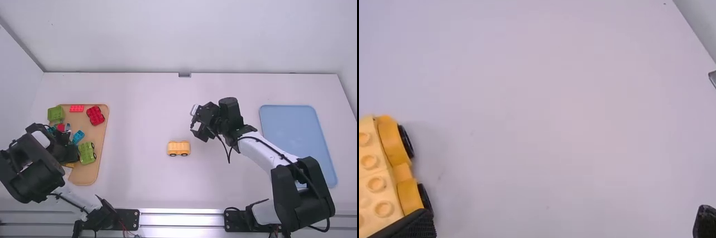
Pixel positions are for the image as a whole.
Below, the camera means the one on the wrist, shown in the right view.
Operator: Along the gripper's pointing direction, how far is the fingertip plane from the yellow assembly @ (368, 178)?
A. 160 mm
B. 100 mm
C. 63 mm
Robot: C.
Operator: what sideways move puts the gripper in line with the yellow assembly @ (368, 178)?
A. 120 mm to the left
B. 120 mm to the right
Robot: A.
